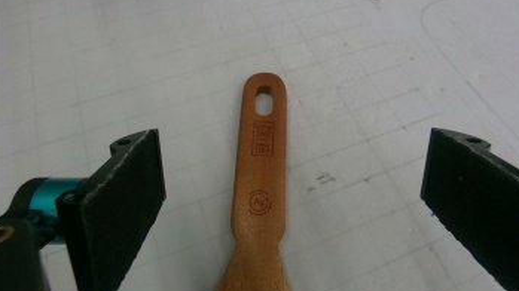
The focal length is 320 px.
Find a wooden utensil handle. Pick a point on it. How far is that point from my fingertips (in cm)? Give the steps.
Where the fingertips would meet: pixel (284, 152), depth ≈ 11.2 cm
Wooden utensil handle: pixel (259, 172), depth ≈ 15.5 cm
Forward = object depth − fingertip depth = 15.5 − 11.2 = 4.3 cm
Right of the fingertips ≈ -0.8 cm
Down from the fingertips ≈ 1.3 cm
Straight-line distance = √(forward² + right² + down²) = √(4.3² + (-0.8)² + 1.3²) = 4.6 cm
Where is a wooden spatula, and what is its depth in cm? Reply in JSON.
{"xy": [253, 290], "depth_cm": 13.2}
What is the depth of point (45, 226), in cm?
6.6
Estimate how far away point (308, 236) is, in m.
0.150
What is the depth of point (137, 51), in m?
0.202
